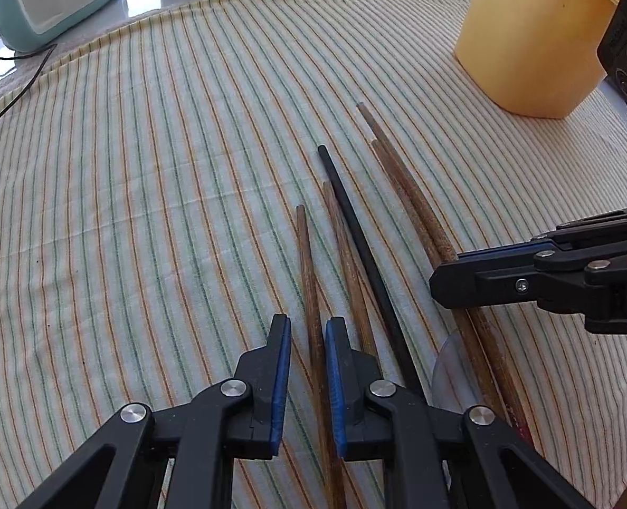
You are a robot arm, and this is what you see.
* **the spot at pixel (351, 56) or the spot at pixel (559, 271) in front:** the spot at pixel (559, 271)
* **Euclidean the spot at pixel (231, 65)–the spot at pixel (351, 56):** 8.6 cm
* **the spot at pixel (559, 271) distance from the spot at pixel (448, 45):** 25.4 cm
